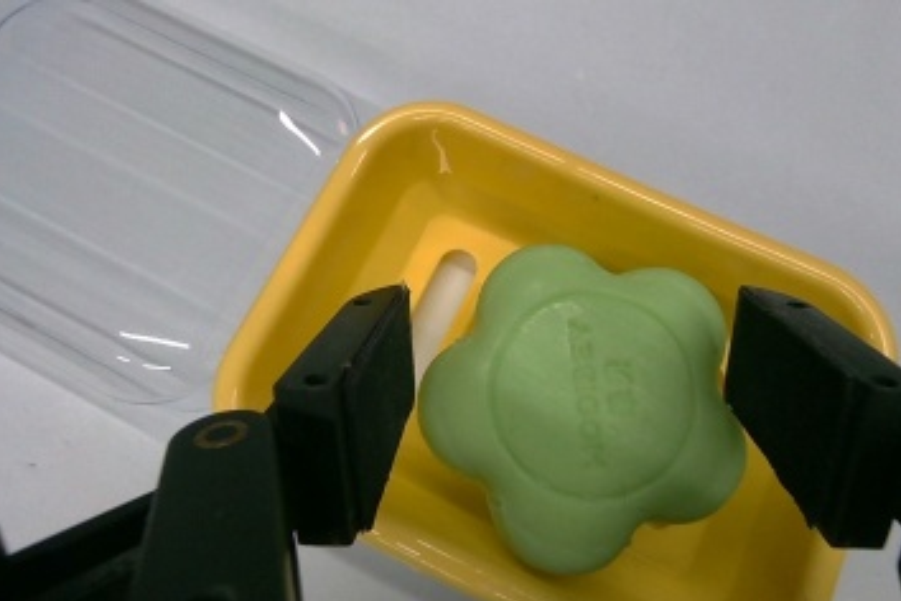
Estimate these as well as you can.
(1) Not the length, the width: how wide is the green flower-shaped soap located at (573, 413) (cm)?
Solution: 6
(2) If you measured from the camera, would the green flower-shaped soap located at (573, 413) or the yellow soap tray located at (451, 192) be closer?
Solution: green flower-shaped soap
